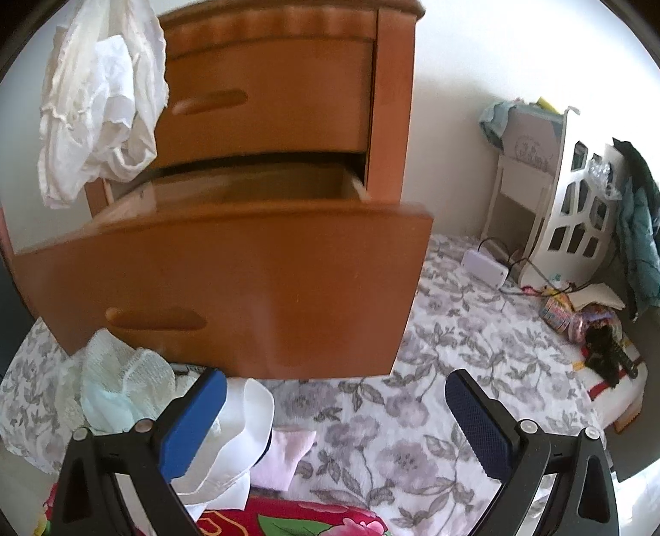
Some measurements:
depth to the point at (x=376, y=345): 18.6 cm
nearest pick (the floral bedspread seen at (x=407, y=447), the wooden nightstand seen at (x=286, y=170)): the floral bedspread
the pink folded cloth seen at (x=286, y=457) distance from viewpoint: 22.9 cm
